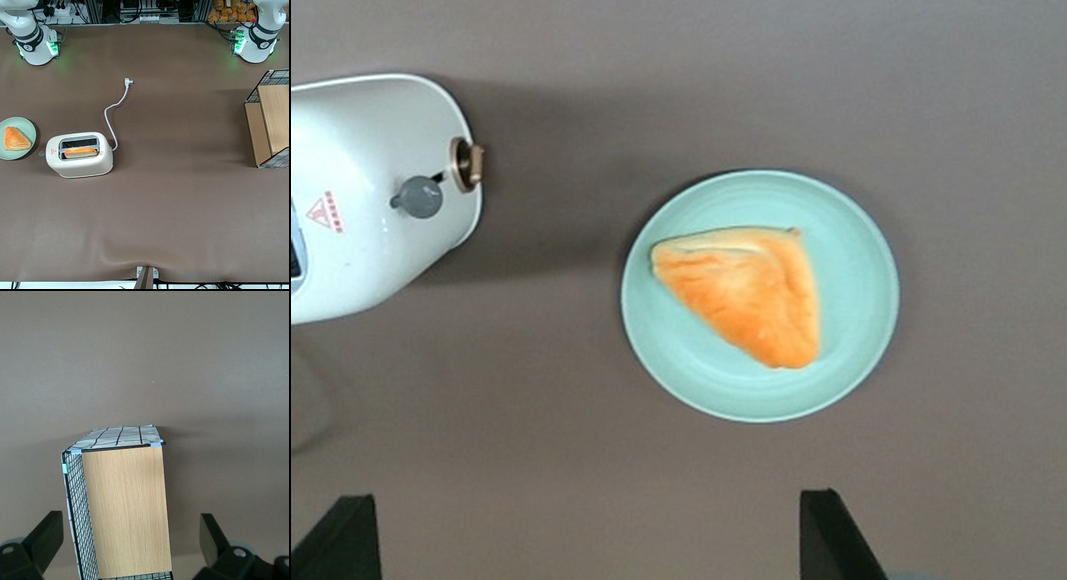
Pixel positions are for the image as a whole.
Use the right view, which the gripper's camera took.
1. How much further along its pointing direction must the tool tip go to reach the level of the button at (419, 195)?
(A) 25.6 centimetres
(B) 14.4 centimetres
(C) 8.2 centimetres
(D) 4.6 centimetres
A
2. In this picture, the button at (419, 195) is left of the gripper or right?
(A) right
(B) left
B
